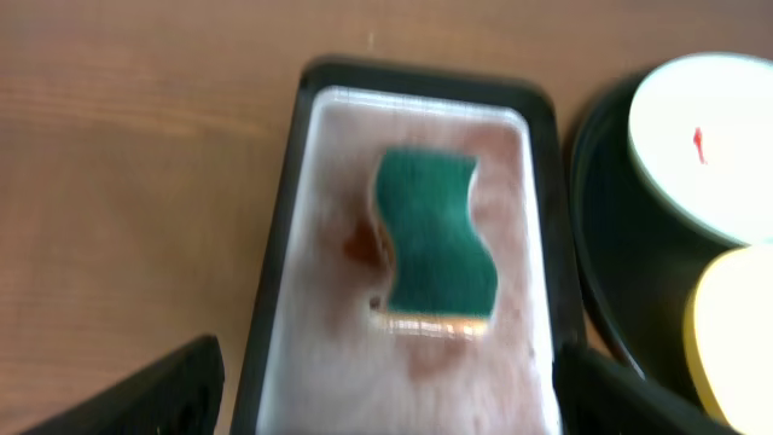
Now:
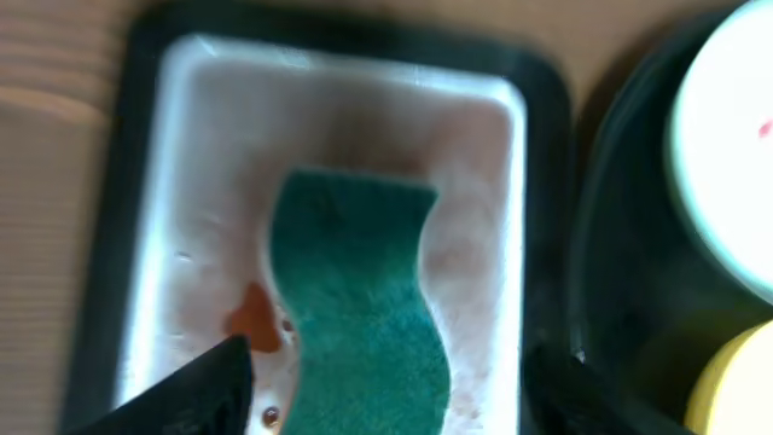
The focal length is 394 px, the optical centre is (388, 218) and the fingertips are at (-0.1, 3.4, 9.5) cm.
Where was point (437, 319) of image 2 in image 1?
[484, 244]
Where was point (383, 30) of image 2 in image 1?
[438, 80]
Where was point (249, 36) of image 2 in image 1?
[363, 87]
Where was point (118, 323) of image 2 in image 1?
[285, 241]
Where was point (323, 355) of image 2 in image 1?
[412, 254]
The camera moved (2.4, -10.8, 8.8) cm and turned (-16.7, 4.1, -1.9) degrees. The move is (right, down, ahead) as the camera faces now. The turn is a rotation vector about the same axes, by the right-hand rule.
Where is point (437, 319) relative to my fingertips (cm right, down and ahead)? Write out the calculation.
In image 1: (484, 244)
Lens distortion: small
Corrected for the turn = (484, 244) rotated by (16.7, -4.1, 1.9) degrees = (457, 131)
Disparity in y = 131 - 319 = -188 px
Pixels from centre = 131 - 218 = -87 px
Depth = (focal length × move down - pixels from centre × move ahead) / disparity = (394 × (-10.8) - (-87) × 8.8) / (-188) = (-4255.2 - (-765.6)) / (-188) = -3489.6 / (-188) = 18.6 cm
Right of the camera = (x - centre x) × depth / focal length = (437 - 388) × 18.6 / 394 = 2.3 cm
Down from the camera = (y - centre y) × depth / focal length = (319 - 218) × 18.6 / 394 = 4.8 cm
Offset = (right, down, depth) - fingertips = (2.3, 4.8, 18.6) - (-0.1, 3.4, 9.5) = (2.4, 1.4, 9.1) cm
Is that point where the fingertips would close? no
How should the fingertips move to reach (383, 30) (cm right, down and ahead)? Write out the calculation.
In image 1: (438, 80)
Lens distortion: small
Corrected for the turn = (438, 80) rotated by (16.7, -4.1, 1.9) degrees = (423, -65)
Disparity in y = -65 - 30 = -95 px
Pixels from centre = -65 - 218 = -283 px
Depth = (focal length × move down - pixels from centre × move ahead) / disparity = (394 × (-10.8) - (-283) × 8.8) / (-95) = (-4255.2 - (-2490.4)) / (-95) = -1764.8 / (-95) = 18.6 cm
Right of the camera = (x - centre x) × depth / focal length = (383 - 388) × 18.6 / 394 = -0.2 cm
Down from the camera = (y - centre y) × depth / focal length = (30 - 218) × 18.6 / 394 = -8.9 cm
Offset = (right, down, depth) - fingertips = (-0.2, -8.9, 18.6) - (-0.1, 3.4, 9.5) = (-0.1, -12.3, 9.1) cm
Is that point where the fingertips would close? no
